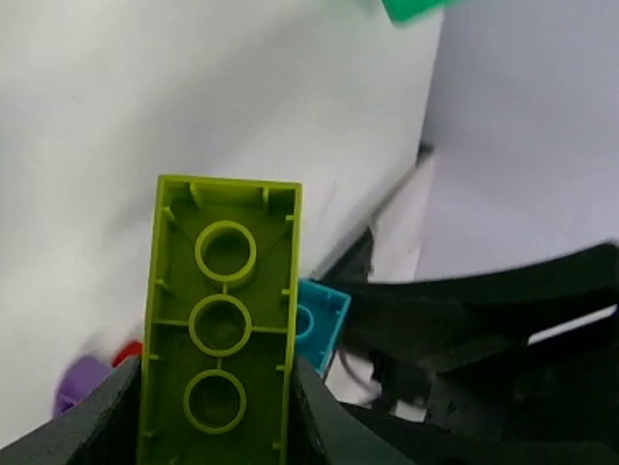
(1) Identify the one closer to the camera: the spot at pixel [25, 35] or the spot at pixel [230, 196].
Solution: The spot at pixel [230, 196], it seems.
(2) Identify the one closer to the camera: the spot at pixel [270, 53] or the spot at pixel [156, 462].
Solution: The spot at pixel [156, 462], it seems.
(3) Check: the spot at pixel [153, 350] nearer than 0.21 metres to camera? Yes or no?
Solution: Yes.
